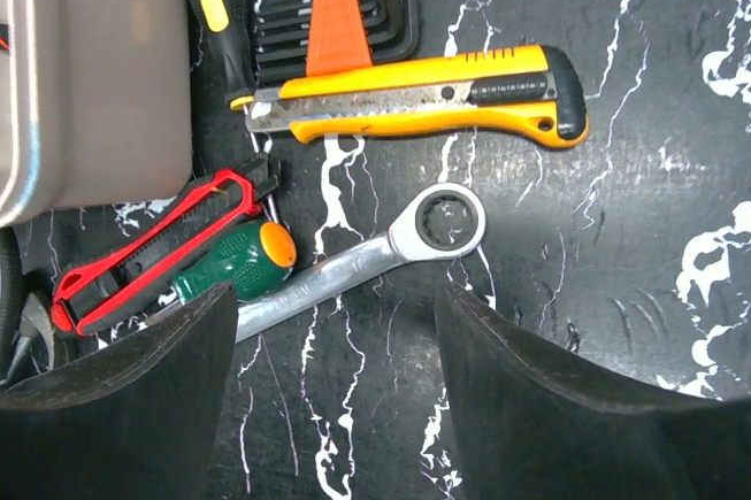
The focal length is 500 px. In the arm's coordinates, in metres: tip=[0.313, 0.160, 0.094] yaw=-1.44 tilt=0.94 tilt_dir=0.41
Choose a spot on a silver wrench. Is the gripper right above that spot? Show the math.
Silver wrench: pixel (406, 244)
Going straight down, the gripper lands at: (397, 273)
Error right in the picture ≈ 0.007 m
Error up in the picture ≈ 0.014 m
Picture right, in the arm's axes = (cos(yaw), sin(yaw)) = (cos(-1.44), sin(-1.44)) = (0.130, -0.991)
Picture up, in the arm's axes = (-sin(yaw), cos(yaw)) = (0.991, 0.130)
Move = error right × picture right + error up × picture up = 0.007 × (0.130, -0.991) + 0.014 × (0.991, 0.130) = (0.015, -0.005) m
Goal = tip + move = (0.313, 0.160) + (0.015, -0.005) = (0.328, 0.155) m
Length of the move = √(0.015² + (-0.005)²) = 0.016 m
Lined up (within 0.02 m)? 0.016 < 0.02, so yes
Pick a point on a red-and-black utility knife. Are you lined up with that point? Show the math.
Red-and-black utility knife: pixel (108, 287)
Going straight down, the gripper lands at: (397, 273)
Error right in the picture ≈ -0.146 m
Error up in the picture ≈ -0.009 m
Picture right, in the arm's axes = (cos(yaw), sin(yaw)) = (cos(-1.44), sin(-1.44)) = (0.130, -0.991)
Picture up, in the arm's axes = (-sin(yaw), cos(yaw)) = (0.991, 0.130)
Move = error right × picture right + error up × picture up = -0.146 × (0.130, -0.991) + (-0.009) × (0.991, 0.130) = (-0.028, 0.144) m
Goal = tip + move = (0.313, 0.160) + (-0.028, 0.144) = (0.285, 0.304) m
Length of the move = √((-0.028)² + 0.144²) = 0.147 m
Lined up (within 0.02 m)? 0.147 ≥ 0.02, so no
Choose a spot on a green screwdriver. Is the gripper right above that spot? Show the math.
Green screwdriver: pixel (250, 258)
Going straight down, the gripper lands at: (397, 273)
Error right in the picture ≈ -0.055 m
Error up in the picture ≈ 0.008 m
Picture right, in the arm's axes = (cos(yaw), sin(yaw)) = (cos(-1.44), sin(-1.44)) = (0.130, -0.991)
Picture up, in the arm's axes = (-sin(yaw), cos(yaw)) = (0.991, 0.130)
Move = error right × picture right + error up × picture up = -0.055 × (0.130, -0.991) + 0.008 × (0.991, 0.130) = (0.001, 0.056) m
Goal = tip + move = (0.313, 0.160) + (0.001, 0.056) = (0.314, 0.216) m
Length of the move = √(0.001² + 0.056²) = 0.056 m
Lined up (within 0.02 m)? 0.056 ≥ 0.02, so no
